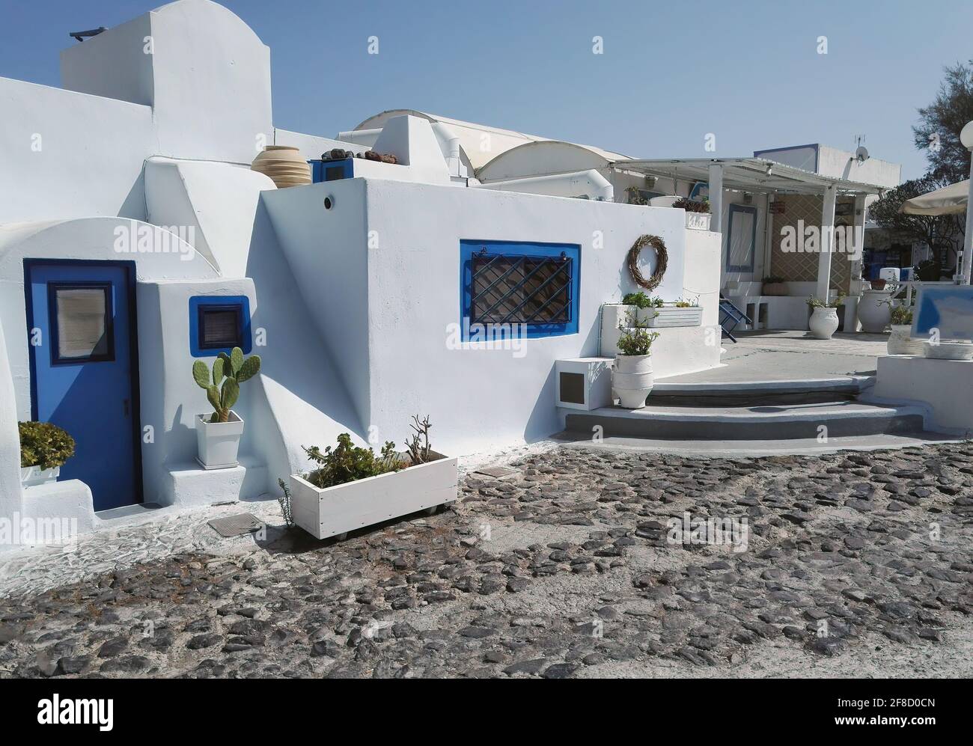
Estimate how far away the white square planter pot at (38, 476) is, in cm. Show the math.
Opposite edges: (21, 477), (59, 472)
True size ≈ 29.2 cm
Size in pixels = √((59 − 21)² + (477 − 472)²) = 38 px
Focal length ≈ 740 px
Distance from the camera = focal length × true size ÷ size in pixels = 740 × 29.2 ÷ 38 = 568.6 cm
